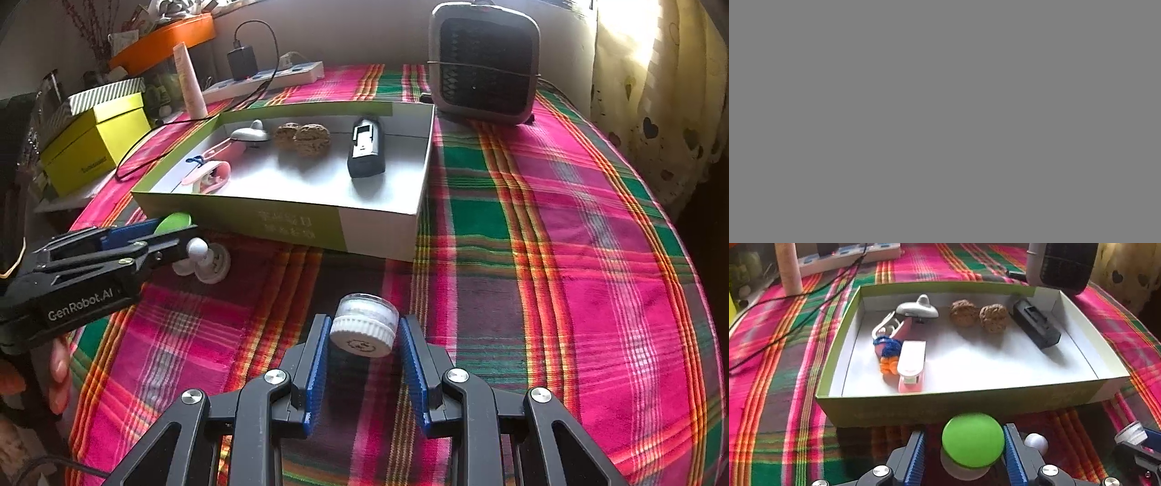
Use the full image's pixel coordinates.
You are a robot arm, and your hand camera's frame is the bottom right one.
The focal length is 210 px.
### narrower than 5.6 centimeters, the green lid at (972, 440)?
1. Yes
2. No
1

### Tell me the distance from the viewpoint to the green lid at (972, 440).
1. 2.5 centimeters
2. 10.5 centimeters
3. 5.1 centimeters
2

